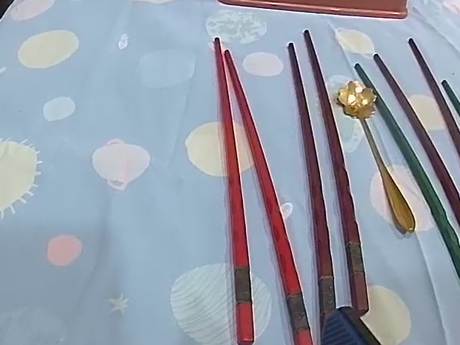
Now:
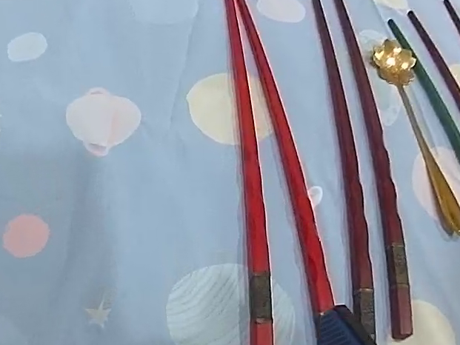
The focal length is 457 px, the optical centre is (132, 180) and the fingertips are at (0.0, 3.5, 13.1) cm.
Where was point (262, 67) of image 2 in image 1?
[245, 113]
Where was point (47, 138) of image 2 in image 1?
[77, 178]
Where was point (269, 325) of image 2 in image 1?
[249, 306]
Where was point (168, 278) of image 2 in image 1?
[170, 276]
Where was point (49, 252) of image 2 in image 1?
[81, 261]
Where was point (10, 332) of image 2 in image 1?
[52, 321]
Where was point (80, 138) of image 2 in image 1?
[104, 176]
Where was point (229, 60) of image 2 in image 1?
[218, 110]
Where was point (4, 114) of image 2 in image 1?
[43, 161]
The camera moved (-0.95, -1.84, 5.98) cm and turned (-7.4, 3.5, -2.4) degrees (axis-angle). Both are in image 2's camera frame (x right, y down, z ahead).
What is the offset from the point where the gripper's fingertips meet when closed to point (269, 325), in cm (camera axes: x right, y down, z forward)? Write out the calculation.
In image 1: (249, 306)
Lens distortion: noticeable, but triangulation still works here
Corrected for the turn = (249, 306) rotated by (7.4, -3.5, 2.4) degrees = (213, 247)
Disparity in y = 247 - 325 = -78 px
Pixels from centre = 247 - 180 = 67 px
Depth = (focal length × move down - pixels from centre × move ahead) / disparity = (457 × (-1.84) - 67 × 5.98) / (-78) = (-840.88 - 400.66) / (-78) = -1241.54 / (-78) = 15.9 cm
Right of the camera ≈ 5.1 cm
Down from the camera ≈ 5.4 cm
From the fingertips = (right, down, depth) - fingertips = (5.1, 5.4, 15.9) - (0.0, 3.5, 13.1) = (5.1, 1.9, 2.8) cm
Is that point where the fingertips would close? no
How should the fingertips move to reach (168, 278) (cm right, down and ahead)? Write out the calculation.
In image 1: (170, 276)
Lens distortion: small
Corrected for the turn = (170, 276) rotated by (7.4, -3.5, 2.4) degrees = (139, 216)
Disparity in y = 216 - 278 = -62 px
Pixels from centre = 216 - 180 = 36 px
Depth = (focal length × move down - pixels from centre × move ahead) / disparity = (457 × (-1.84) - 36 × 5.98) / (-62) = (-840.88 - 215.28) / (-62) = -1056.16 / (-62) = 17.0 cm
Right of the camera = (x - centre x) × depth / focal length = (168 - 132) × 17.0 / 457 = 1.3 cm
Down from the camera = (y - centre y) × depth / focal length = (278 - 180) × 17.0 / 457 = 3.6 cm
From the fingertips = (right, down, depth) - fingertips = (1.3, 3.6, 17.0) - (0.0, 3.5, 13.1) = (1.3, 0.1, 3.9) cm
Is that point where the fingertips would close? no
